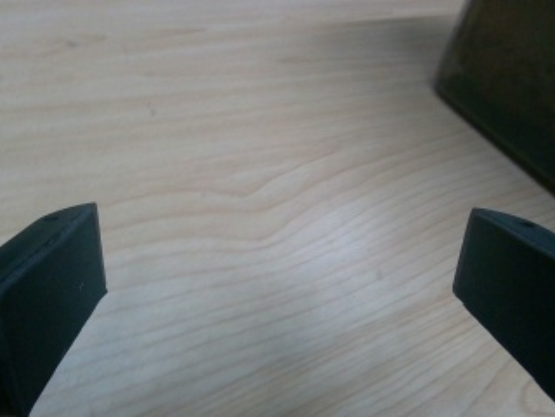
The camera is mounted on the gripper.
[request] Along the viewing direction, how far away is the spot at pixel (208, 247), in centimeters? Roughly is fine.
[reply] 15cm
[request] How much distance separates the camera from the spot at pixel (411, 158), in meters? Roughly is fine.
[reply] 0.21m
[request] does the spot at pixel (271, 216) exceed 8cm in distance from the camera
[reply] Yes
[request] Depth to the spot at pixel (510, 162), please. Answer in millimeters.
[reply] 223mm
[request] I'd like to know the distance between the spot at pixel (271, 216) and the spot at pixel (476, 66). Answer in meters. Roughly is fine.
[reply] 0.16m
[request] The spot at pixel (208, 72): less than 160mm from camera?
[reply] No
